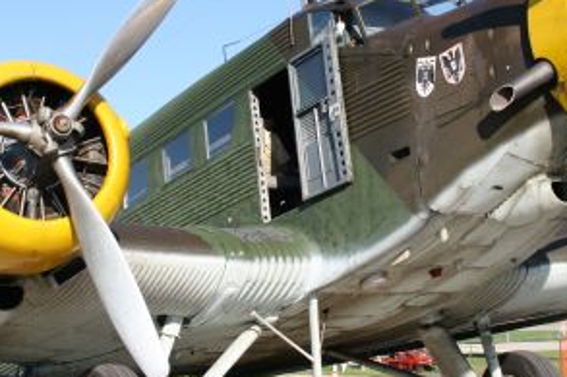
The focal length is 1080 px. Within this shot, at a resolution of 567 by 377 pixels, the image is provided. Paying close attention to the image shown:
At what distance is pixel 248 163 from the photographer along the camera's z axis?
1080 centimetres

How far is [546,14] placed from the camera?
778 cm

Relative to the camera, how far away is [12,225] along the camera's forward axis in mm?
7698

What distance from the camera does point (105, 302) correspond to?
8104mm

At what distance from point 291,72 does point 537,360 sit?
3.82m

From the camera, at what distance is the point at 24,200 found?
8.05m

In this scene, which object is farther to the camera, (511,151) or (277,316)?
(277,316)

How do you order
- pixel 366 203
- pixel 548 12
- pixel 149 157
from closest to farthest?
pixel 548 12, pixel 366 203, pixel 149 157

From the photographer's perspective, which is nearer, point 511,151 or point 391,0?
point 511,151

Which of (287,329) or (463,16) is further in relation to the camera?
(287,329)

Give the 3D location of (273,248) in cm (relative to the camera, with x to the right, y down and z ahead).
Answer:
(-8, 52, 952)

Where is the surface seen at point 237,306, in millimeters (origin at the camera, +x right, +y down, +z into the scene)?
(-404, 1031, 9559)

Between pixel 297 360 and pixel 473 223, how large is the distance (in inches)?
136

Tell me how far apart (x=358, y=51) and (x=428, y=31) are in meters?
0.80

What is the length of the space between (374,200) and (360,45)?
1.43 meters

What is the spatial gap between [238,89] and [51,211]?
11.1ft

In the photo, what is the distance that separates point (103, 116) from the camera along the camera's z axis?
328 inches

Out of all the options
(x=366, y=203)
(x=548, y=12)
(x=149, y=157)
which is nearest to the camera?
(x=548, y=12)

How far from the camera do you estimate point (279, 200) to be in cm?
1085

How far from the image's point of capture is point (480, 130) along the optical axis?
8.33m

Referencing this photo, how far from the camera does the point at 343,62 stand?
958 cm

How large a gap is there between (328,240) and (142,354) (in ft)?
7.23

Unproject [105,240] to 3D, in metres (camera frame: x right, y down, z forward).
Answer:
(-1.29, 0.38, 7.95)
